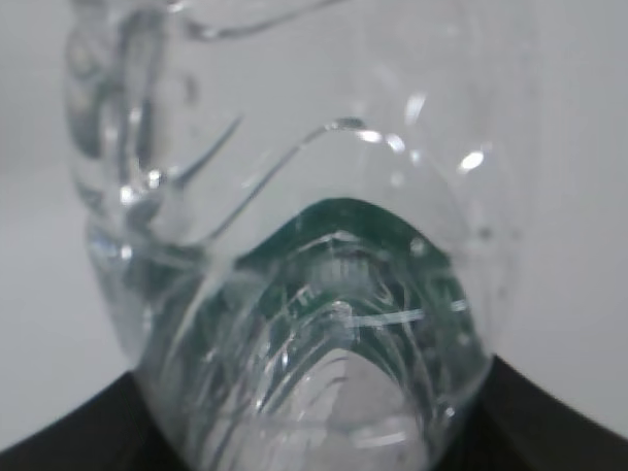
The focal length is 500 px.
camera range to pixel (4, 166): 0.290 meters
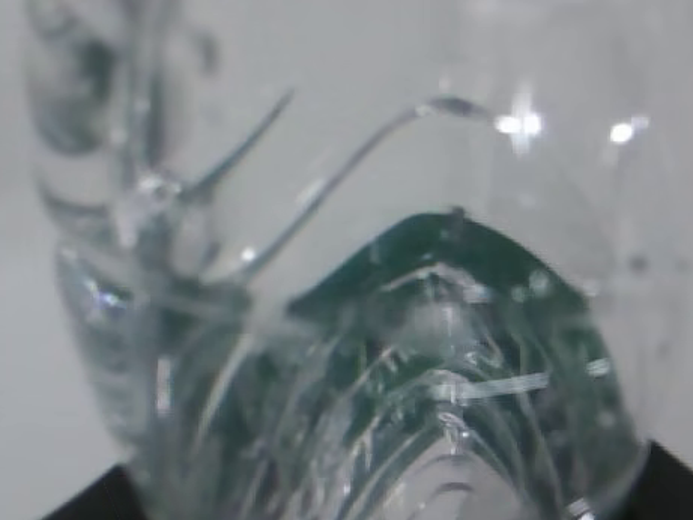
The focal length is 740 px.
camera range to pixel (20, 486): 0.344 meters
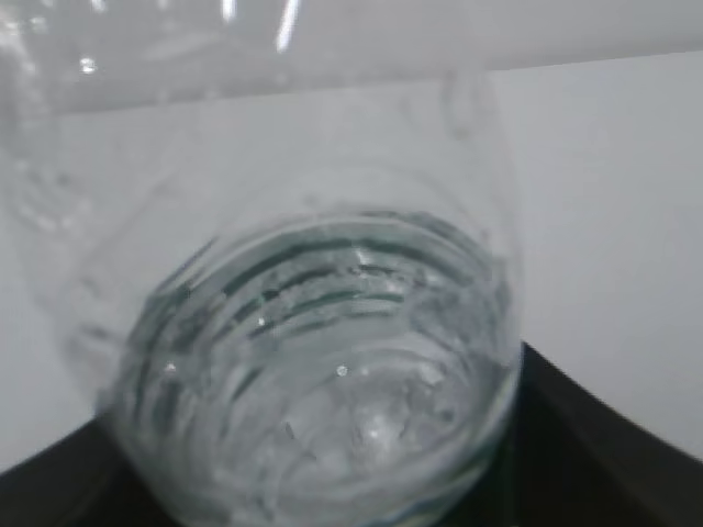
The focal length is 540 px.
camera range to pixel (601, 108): 0.288 meters
